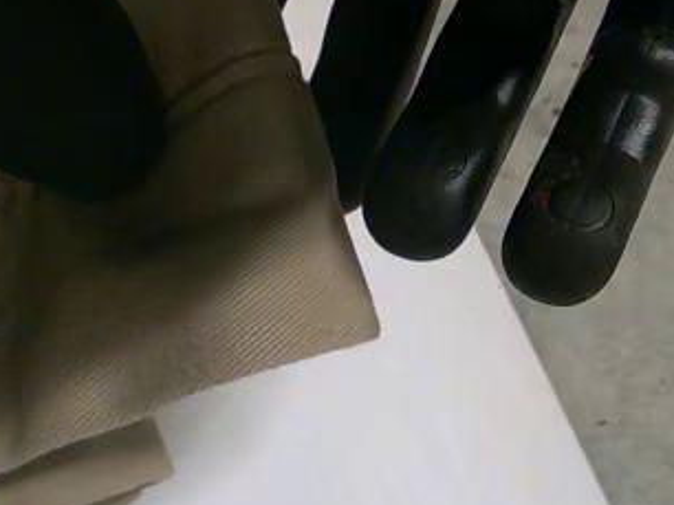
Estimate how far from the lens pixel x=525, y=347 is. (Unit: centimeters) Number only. 54.7
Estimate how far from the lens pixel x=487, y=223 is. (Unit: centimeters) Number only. 56.3
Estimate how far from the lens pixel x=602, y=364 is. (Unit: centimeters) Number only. 54.6
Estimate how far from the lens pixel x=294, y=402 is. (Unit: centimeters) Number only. 35.8
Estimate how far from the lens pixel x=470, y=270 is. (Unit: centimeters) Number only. 52.9
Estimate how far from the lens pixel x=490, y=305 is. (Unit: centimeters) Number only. 53.1
